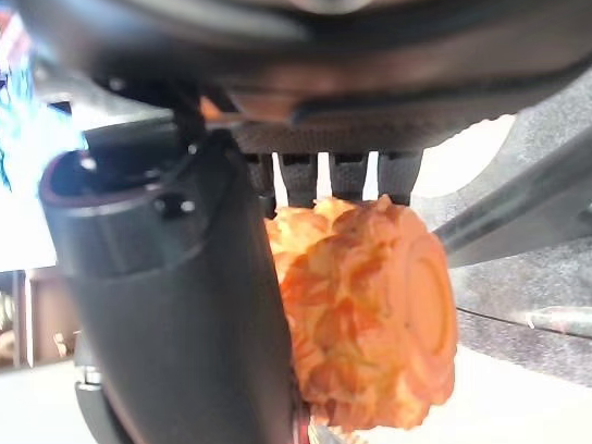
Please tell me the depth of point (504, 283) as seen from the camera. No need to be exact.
about 31 cm
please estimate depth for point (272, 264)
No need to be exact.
about 6 cm
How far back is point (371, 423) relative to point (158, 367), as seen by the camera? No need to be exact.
about 3 cm
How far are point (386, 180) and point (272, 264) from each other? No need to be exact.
about 7 cm
